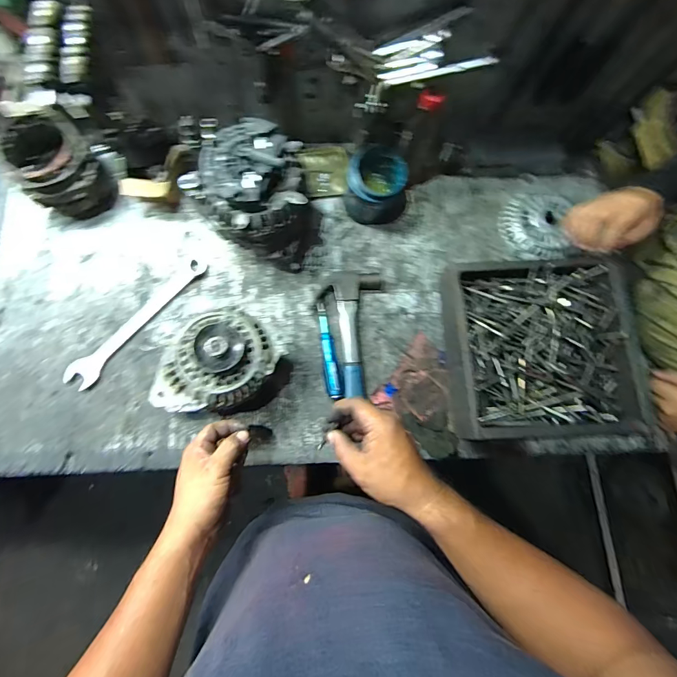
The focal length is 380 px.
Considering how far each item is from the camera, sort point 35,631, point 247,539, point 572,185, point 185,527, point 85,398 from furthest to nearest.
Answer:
1. point 35,631
2. point 572,185
3. point 85,398
4. point 247,539
5. point 185,527

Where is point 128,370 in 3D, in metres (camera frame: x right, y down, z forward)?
(-0.345, 0.051, 0.609)

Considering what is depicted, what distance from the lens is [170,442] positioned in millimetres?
591

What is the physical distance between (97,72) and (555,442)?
897 mm

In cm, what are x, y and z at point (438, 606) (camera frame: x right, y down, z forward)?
(7.6, 20.5, 30.3)

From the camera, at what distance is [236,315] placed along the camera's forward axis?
52.5 cm

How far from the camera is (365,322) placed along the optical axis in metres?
0.658

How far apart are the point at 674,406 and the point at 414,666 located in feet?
1.952

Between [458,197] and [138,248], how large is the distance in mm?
592

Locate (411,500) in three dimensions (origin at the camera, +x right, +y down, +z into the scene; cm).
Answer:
(7.5, 16.9, 41.0)

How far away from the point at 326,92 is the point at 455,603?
0.683 m

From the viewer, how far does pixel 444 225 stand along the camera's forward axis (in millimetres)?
706

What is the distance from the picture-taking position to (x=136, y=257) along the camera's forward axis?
0.659 metres

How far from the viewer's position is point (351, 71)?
47.2 cm

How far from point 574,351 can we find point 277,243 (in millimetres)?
472

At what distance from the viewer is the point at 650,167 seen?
1419 mm

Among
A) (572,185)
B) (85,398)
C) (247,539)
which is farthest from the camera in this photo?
(572,185)

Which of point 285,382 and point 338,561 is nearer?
point 338,561

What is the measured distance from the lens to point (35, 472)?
564 mm

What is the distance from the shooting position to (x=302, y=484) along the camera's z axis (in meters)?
1.328

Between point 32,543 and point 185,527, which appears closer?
point 185,527

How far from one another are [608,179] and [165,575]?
193.5 cm
